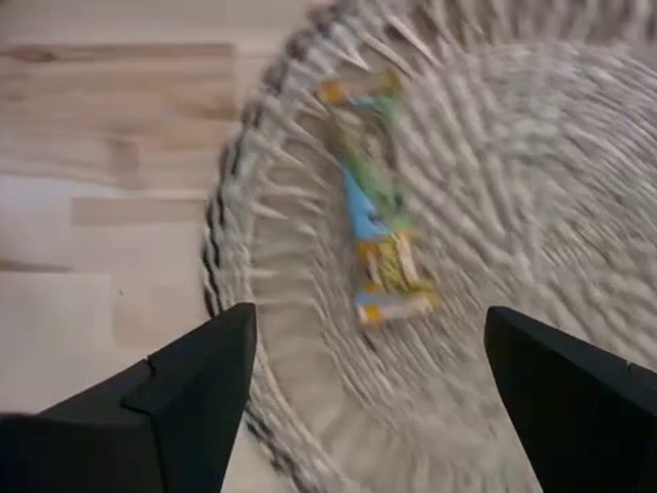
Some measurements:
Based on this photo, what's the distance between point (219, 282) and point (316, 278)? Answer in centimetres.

5.7

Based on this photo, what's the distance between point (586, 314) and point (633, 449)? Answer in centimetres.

23.3

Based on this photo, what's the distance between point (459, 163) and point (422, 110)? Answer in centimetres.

3.7

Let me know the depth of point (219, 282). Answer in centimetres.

25.9

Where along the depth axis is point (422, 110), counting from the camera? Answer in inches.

9.8

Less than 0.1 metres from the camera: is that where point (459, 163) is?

nope

